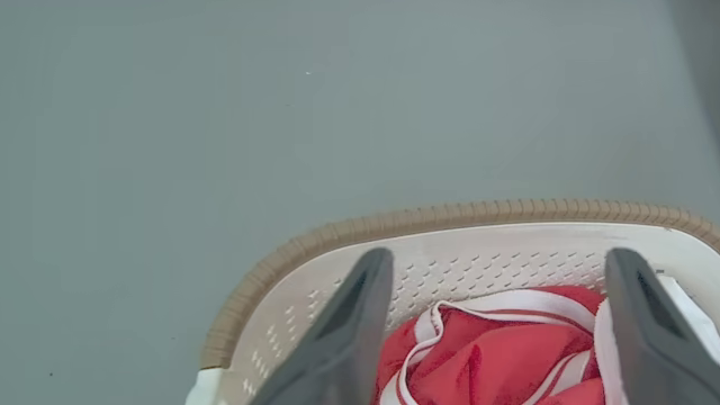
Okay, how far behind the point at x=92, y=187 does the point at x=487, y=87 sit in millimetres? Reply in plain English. Just about 77 mm.
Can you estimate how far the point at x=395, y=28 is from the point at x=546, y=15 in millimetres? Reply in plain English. My estimate is 151 mm.
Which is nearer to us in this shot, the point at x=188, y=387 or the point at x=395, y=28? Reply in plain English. The closer one is the point at x=188, y=387.
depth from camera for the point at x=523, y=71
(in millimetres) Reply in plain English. Estimated at 473 mm.
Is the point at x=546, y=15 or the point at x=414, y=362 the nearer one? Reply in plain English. Should be the point at x=414, y=362.
